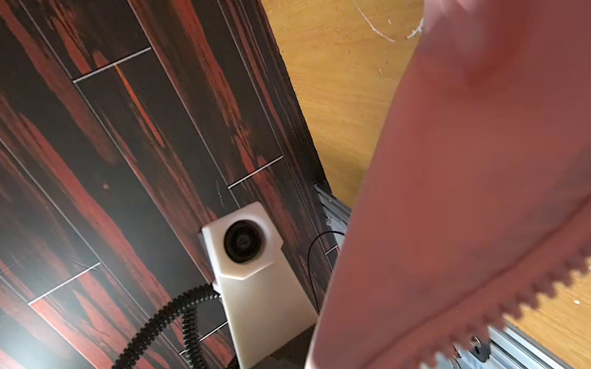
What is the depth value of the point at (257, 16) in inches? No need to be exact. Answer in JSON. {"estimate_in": 23}
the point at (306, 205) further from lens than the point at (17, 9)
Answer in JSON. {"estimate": true}
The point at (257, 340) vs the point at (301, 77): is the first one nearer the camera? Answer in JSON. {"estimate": true}
